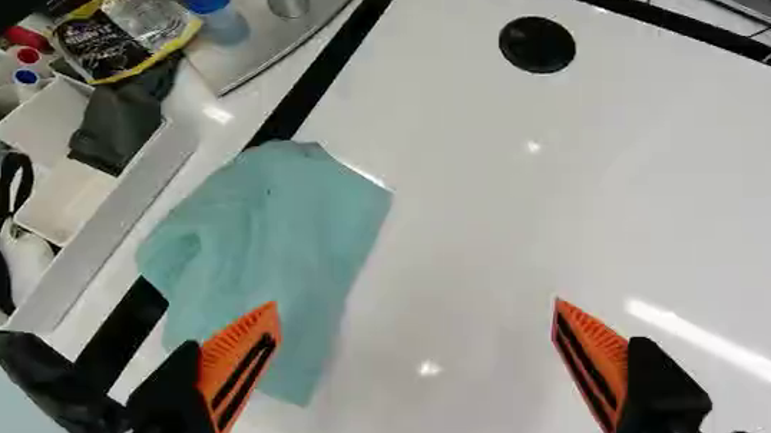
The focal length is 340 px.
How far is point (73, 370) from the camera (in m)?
0.296
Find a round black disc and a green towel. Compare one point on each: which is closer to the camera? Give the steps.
Round black disc: pixel (536, 45), depth ~ 38.7 cm
Green towel: pixel (278, 228), depth ~ 24.8 cm
Compare the depths: 24.8 < 38.7
Closer: green towel
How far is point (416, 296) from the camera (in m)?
0.270
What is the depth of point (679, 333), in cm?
26.8
